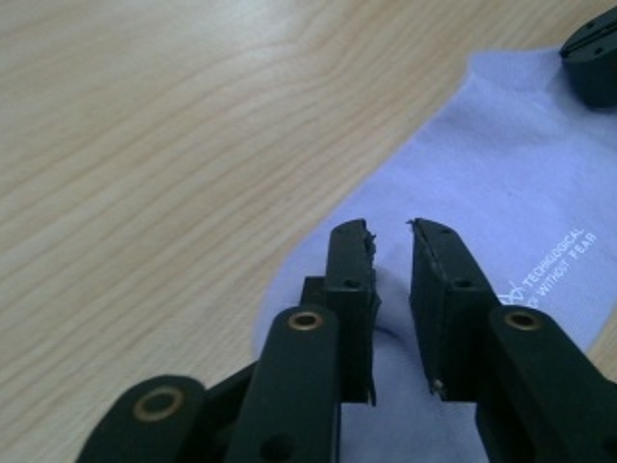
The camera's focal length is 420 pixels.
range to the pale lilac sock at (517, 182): 138 millimetres.
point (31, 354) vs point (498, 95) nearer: Point (31, 354).
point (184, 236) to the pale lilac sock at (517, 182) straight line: 114 millimetres.
